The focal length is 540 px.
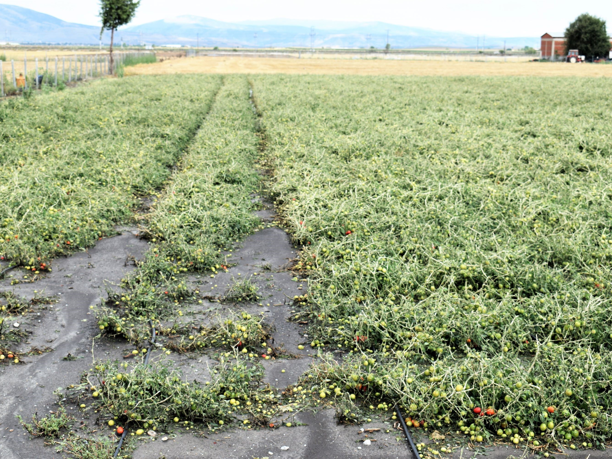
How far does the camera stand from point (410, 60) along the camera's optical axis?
7992 centimetres

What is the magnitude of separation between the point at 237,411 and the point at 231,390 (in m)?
0.19

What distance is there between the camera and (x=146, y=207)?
990cm

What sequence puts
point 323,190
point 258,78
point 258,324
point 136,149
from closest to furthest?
point 258,324 → point 323,190 → point 136,149 → point 258,78

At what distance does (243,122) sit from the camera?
17703 mm

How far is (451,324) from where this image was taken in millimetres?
5264

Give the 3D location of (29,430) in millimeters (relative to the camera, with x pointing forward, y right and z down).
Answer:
(4038, -2100, 1526)

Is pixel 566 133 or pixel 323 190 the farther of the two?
pixel 566 133

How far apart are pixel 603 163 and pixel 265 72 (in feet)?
139

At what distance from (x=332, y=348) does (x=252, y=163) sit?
8242 mm

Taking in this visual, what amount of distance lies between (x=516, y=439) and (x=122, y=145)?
447 inches

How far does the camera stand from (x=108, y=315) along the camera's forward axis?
5.56 m

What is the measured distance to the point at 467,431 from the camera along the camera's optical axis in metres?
4.11

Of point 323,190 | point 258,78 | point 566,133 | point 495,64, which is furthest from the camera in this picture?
point 495,64

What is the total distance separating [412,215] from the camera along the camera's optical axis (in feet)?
26.6

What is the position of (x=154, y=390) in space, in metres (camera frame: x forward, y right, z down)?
(4.38, -1.24, 1.31)

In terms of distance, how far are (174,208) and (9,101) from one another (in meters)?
14.4

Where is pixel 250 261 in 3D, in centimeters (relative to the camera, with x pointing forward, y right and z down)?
(749, -77, 45)

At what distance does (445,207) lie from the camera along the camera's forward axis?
850 centimetres

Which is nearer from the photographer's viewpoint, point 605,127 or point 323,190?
point 323,190

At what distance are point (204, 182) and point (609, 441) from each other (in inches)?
311

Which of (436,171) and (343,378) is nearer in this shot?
(343,378)

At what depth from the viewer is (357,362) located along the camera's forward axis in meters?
4.90
